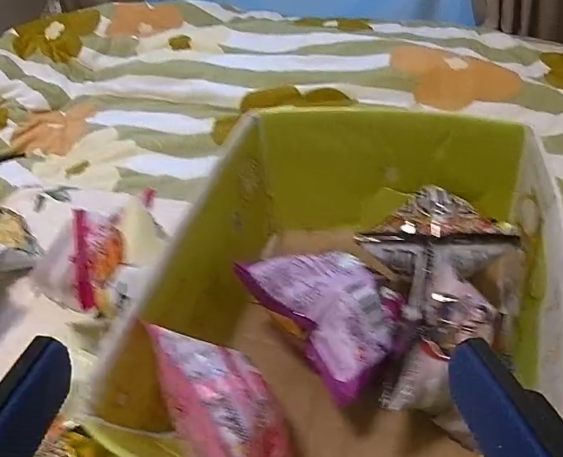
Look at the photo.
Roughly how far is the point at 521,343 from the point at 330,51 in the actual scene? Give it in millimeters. I get 922 millimetres.
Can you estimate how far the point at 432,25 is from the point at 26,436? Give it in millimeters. About 1358 millimetres apart.
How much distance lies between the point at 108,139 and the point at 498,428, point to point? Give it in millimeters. My estimate is 1025 millimetres.
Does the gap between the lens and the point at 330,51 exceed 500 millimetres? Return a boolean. True
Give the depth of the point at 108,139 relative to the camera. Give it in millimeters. Estimated at 972 millimetres.
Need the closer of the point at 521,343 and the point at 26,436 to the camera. Should be the point at 26,436.
